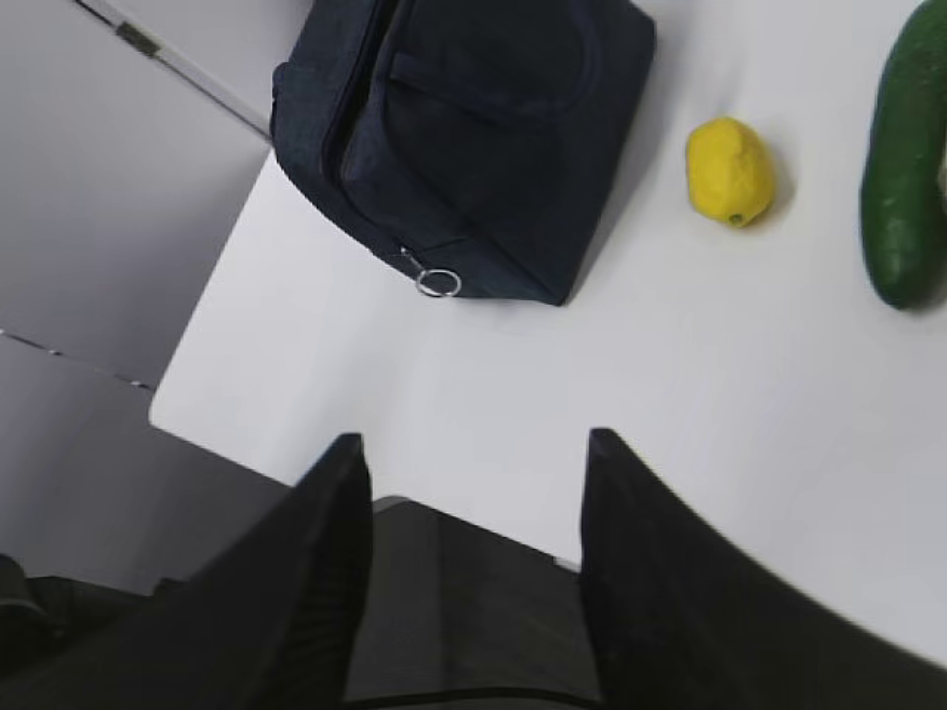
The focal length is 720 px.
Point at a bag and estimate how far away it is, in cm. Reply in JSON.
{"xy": [452, 129], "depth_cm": 39.9}
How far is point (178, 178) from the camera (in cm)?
95.6
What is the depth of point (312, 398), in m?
0.63
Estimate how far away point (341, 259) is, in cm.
69.3
